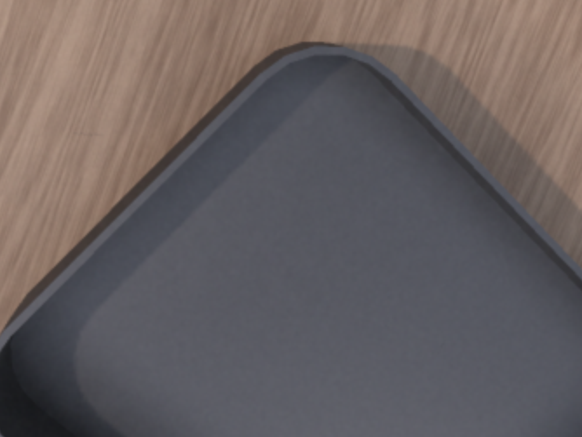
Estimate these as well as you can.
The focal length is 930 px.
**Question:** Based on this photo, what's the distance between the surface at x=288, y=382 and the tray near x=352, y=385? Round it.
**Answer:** 0.02 m

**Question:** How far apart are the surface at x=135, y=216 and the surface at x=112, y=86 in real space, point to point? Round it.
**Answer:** 0.04 m

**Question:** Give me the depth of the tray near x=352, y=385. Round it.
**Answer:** 0.30 m

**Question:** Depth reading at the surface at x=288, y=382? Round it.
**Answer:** 0.30 m

